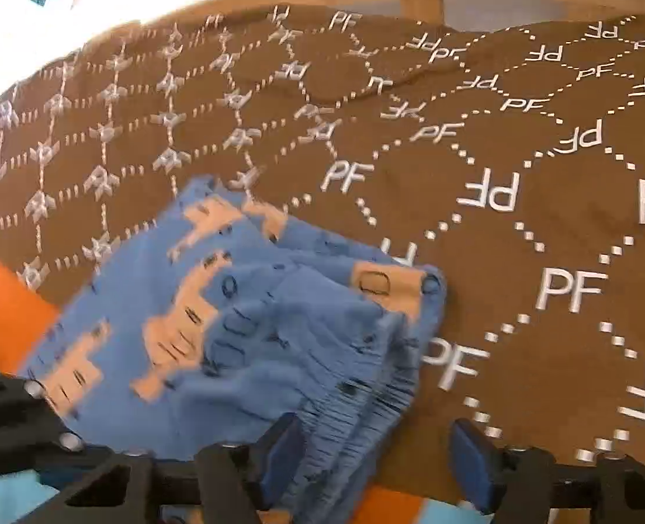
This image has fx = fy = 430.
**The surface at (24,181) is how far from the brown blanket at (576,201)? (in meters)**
0.477 meters

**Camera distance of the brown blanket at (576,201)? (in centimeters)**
20.0 centimeters

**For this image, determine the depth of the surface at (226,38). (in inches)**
19.7 inches

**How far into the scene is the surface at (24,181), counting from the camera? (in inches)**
14.7 inches

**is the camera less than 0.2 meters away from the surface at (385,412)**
yes

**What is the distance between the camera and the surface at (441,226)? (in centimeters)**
23.9 centimeters

